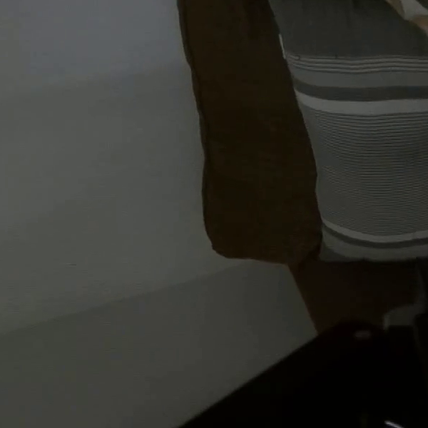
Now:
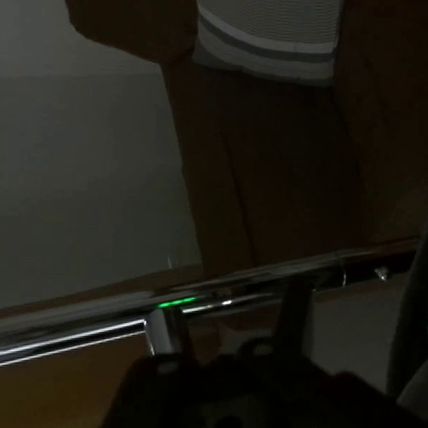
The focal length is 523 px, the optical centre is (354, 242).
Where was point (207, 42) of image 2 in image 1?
[331, 244]
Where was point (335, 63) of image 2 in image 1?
out of view
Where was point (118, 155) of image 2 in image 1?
[253, 339]
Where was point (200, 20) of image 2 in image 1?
[324, 228]
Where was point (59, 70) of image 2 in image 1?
[193, 274]
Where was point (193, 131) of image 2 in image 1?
[329, 320]
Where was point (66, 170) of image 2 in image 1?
[213, 363]
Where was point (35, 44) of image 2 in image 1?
[174, 259]
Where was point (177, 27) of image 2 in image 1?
[303, 236]
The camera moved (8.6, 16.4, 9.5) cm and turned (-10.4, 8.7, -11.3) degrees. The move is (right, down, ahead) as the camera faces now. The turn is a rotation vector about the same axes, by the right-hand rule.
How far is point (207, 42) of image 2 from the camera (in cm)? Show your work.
Match in image 1: (331, 244)
Lens distortion: small
With the camera's turn undone = (331, 244) rotated by (10.4, -8.7, 11.3) degrees = (259, 135)
Shift in y = 135 − 42 = 93 px
Pixels from centre = 135 − 242 = -107 px
Depth = (focal length × move down − pixels from centre × move ahead) ÷ shift = (523 × 16.4 − (-107) × 9.5) ÷ 93 = (8577.2 − (-1016.5)) ÷ 93 = 9593.7 ÷ 93 = 103.2 cm
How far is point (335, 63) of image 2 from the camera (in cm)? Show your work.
Match in image 1: out of view, so can't triangulate
Depth by eye ≈ 103.5 cm
